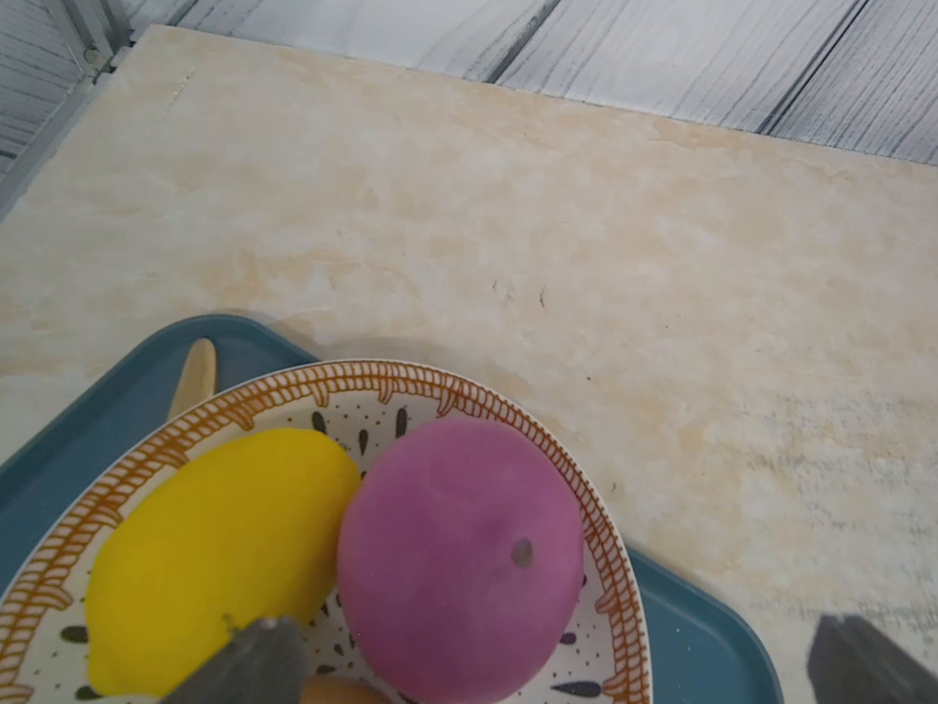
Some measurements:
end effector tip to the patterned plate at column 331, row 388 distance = 155 mm.
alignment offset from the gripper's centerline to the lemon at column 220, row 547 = Left by 95 mm / down by 48 mm.
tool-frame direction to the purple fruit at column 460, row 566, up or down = Down.
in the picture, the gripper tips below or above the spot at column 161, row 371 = Below.
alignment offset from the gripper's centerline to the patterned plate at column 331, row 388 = Left by 82 mm / down by 41 mm.
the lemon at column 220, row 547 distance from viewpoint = 167 mm.
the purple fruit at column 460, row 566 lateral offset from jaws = Left by 20 mm.
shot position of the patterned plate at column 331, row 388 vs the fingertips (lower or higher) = Higher.
